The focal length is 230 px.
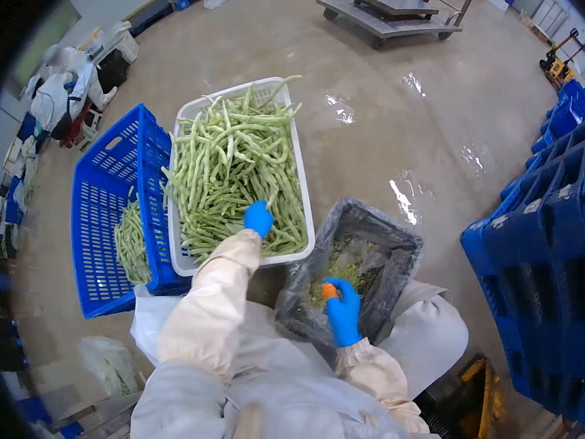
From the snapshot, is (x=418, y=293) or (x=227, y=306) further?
(x=418, y=293)

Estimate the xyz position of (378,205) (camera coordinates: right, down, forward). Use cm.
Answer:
(31.4, -5.3, 77.8)

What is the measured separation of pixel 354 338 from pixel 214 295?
247 millimetres

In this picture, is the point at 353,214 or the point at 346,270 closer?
the point at 353,214

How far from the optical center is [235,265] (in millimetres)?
396

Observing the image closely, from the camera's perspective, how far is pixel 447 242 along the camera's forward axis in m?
0.71

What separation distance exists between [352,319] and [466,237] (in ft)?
1.96

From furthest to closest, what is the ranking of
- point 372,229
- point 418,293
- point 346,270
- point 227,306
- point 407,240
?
point 346,270
point 372,229
point 407,240
point 418,293
point 227,306

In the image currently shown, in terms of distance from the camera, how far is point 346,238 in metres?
0.76

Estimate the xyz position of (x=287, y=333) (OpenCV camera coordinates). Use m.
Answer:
(-0.021, 0.319, 0.578)

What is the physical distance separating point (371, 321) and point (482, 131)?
99.5 centimetres

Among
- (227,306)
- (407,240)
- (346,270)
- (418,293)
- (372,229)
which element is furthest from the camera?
(346,270)

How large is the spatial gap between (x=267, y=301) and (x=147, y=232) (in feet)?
1.57

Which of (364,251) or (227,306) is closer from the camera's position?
(227,306)

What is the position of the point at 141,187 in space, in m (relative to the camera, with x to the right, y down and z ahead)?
(-0.399, -0.089, 0.490)

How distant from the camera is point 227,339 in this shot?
0.27 meters

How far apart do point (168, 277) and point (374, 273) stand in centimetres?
64.5

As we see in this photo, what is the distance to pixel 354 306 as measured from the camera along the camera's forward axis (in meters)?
0.37

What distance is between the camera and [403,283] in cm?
53.2

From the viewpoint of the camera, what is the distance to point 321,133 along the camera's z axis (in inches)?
33.24

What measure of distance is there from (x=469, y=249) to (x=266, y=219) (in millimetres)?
716

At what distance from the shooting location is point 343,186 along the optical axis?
799 millimetres

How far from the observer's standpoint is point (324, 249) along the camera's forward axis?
1.926ft
